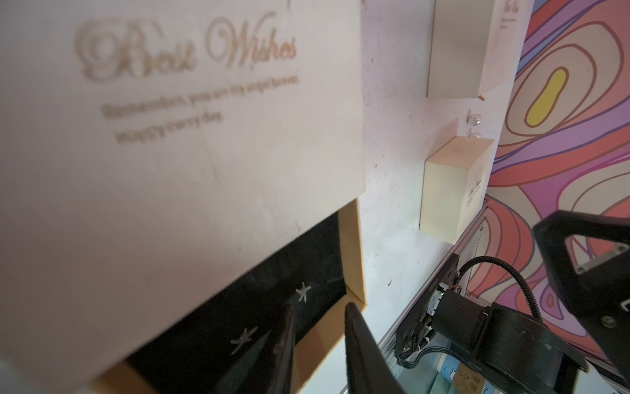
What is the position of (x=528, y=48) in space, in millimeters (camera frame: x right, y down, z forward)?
(380, -242, 393)

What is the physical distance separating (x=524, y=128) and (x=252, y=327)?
574mm

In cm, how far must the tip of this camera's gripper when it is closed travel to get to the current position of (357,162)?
6.4

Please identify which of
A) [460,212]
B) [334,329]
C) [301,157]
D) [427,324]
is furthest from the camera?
[427,324]

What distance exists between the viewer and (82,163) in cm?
3.6

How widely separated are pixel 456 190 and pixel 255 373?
0.677 feet

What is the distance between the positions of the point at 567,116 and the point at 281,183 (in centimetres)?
56.3

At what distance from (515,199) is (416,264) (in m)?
0.373

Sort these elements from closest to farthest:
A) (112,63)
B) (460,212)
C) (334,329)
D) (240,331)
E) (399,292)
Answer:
(112,63) < (240,331) < (334,329) < (460,212) < (399,292)

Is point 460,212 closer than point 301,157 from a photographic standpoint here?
No

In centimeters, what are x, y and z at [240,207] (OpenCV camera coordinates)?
(-1.9, 0.3, 5.4)

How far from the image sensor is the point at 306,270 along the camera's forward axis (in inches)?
4.23

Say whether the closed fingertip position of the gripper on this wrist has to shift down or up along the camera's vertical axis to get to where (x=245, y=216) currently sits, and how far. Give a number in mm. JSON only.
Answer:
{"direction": "up", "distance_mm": 45}

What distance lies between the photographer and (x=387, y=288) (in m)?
0.229

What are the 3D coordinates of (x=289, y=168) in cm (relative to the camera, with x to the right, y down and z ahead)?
(-0.7, -0.7, 6.2)

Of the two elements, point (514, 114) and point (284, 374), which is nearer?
point (284, 374)

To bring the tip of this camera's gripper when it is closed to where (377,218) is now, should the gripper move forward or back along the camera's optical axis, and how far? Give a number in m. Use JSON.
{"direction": "forward", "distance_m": 0.080}

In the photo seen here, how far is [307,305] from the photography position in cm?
11.3

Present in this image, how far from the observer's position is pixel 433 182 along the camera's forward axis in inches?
8.39

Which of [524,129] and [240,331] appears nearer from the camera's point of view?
[240,331]

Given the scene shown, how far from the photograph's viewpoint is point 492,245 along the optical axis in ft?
1.762

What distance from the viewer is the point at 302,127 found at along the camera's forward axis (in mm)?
62

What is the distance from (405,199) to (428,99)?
8.1 cm

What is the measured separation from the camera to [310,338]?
0.115 metres

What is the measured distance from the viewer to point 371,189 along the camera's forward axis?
15.9 cm

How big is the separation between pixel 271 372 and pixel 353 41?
94 mm

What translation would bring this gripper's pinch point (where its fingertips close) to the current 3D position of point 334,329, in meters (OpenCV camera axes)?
(0.010, 0.018, 0.023)
